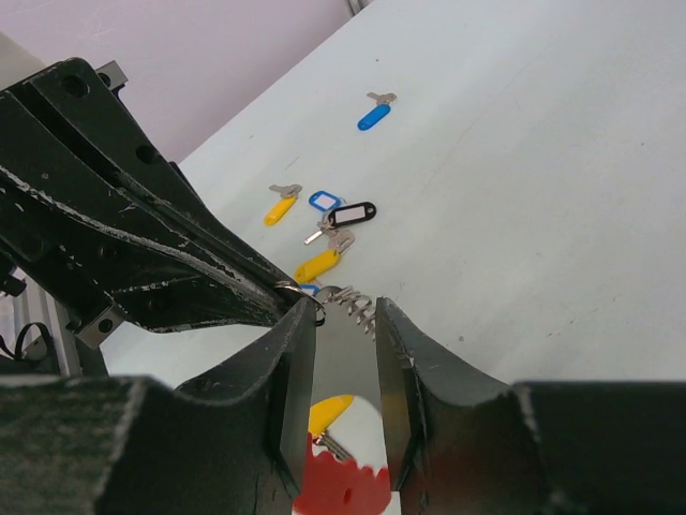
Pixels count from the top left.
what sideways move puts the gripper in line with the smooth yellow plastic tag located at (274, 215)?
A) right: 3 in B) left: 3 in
B
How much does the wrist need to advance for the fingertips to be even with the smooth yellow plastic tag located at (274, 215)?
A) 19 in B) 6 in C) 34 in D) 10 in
D
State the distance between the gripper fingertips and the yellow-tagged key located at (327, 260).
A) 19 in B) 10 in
B
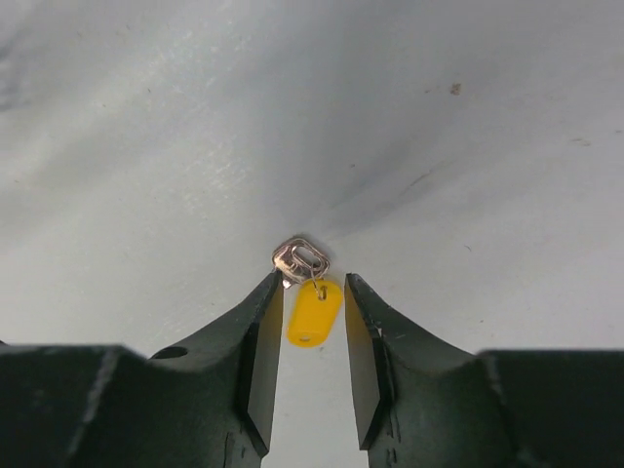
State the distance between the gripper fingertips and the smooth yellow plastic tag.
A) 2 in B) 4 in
A
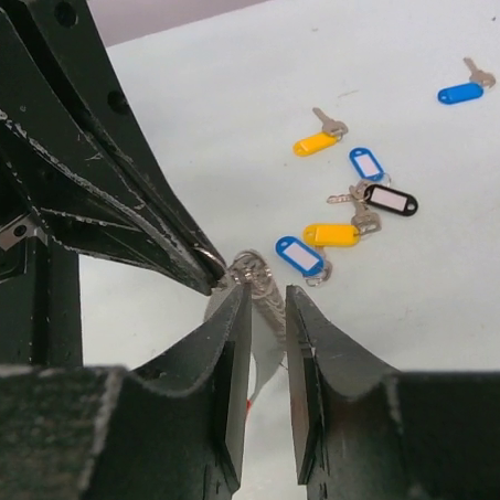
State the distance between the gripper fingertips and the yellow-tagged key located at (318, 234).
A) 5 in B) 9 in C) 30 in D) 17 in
B
